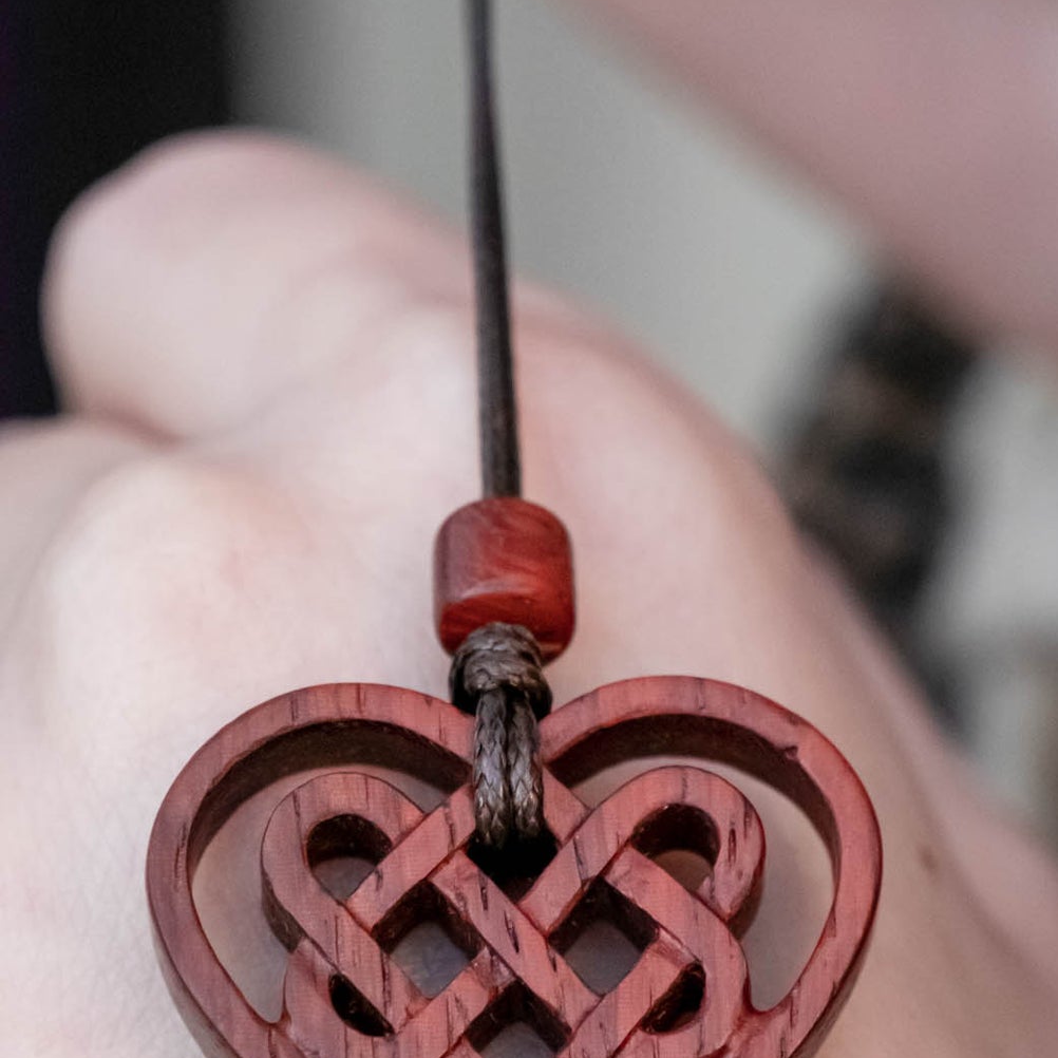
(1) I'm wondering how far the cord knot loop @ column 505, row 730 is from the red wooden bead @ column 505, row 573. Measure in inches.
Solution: 0.3 inches.
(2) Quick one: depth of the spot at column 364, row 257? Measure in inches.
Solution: 8.1 inches.
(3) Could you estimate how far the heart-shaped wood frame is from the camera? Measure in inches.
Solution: 6.7 inches.
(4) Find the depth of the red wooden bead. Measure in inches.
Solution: 6.6 inches.
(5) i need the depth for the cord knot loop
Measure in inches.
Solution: 6.5 inches.
